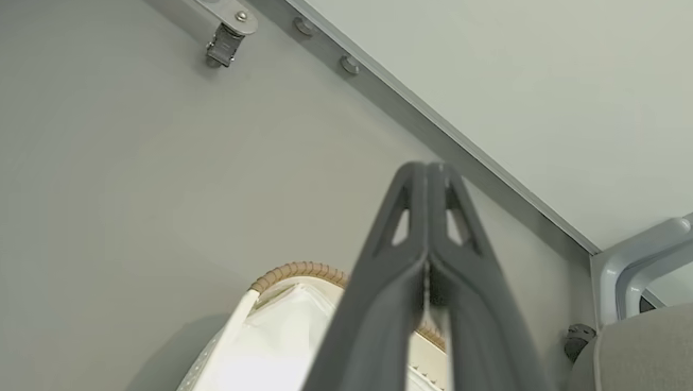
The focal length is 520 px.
What distance separates the spot at 508,38 from the camera in metres? Reply in plain English. -> Roughly 0.677 metres from the viewpoint.
Can you tell me whether the spot at 195,176 or the spot at 635,137 is closer to the camera? Reply in plain English. -> The spot at 195,176, by the look of it.
what is distance between the spot at 322,142 and the spot at 635,137
[metres] Reply in plain English. -> Around 0.467 metres, point to point.
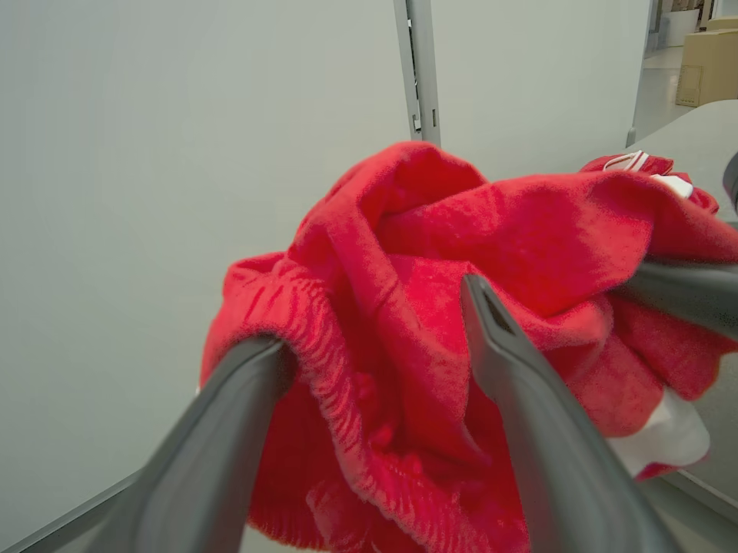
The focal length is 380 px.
What distance separates the spot at 444,110 from the camera in metres? Reply in plain English. -> Roughly 0.767 metres from the viewpoint.
Can you tell me whether the spot at 5,333 or the spot at 616,194 is closer to the camera? Reply in plain English. -> The spot at 616,194, by the look of it.
what is distance between the spot at 424,128 and the spot at 444,110
[metres] Reply in plain English. -> Around 0.060 metres, point to point.
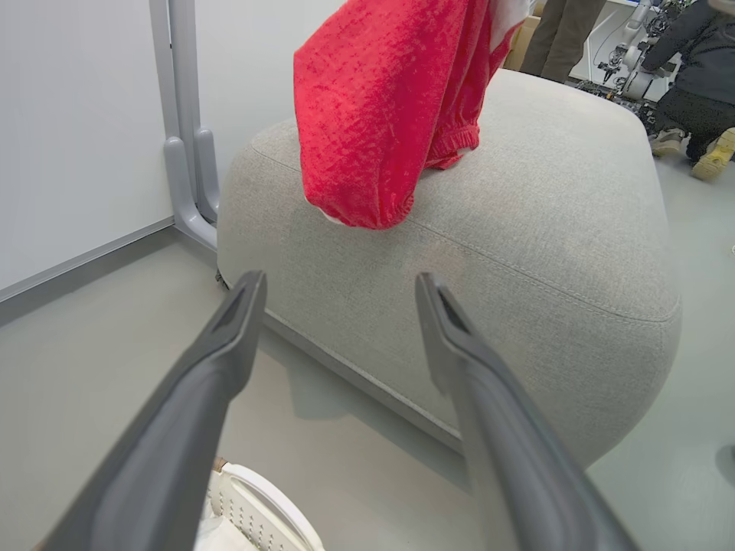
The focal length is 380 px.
What distance separates the spot at 19,188 from the camera in metres? Reply in plain English. -> Roughly 0.449 metres from the viewpoint.
Can you tell me whether the spot at 540,311 or the spot at 388,440 is closer to the camera? Reply in plain English. -> The spot at 540,311, by the look of it.
what is distance between the spot at 439,26 and the spot at 388,440
[metres] Reply in plain English. -> Around 0.503 metres, point to point.
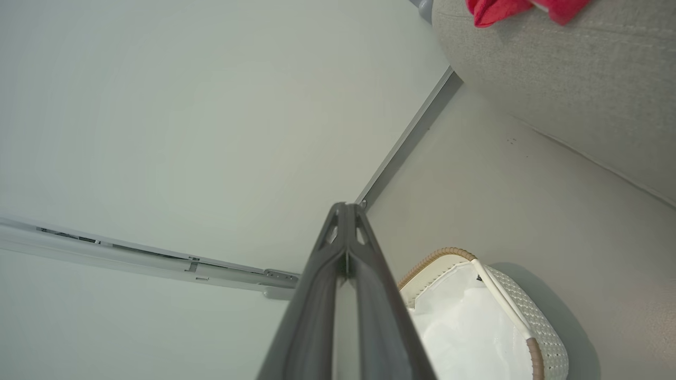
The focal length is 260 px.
What distance separates the spot at 284,102 from the camera in metres? Reply in plain English. -> Roughly 0.648 metres from the viewpoint.
Can you tell me whether the spot at 272,219 or the spot at 93,35 is closer to the camera? Reply in plain English. -> The spot at 93,35, by the look of it.
what is distance between the spot at 284,102 and the spot at 272,219
[metres] Reply in plain English. -> Around 0.390 metres, point to point.
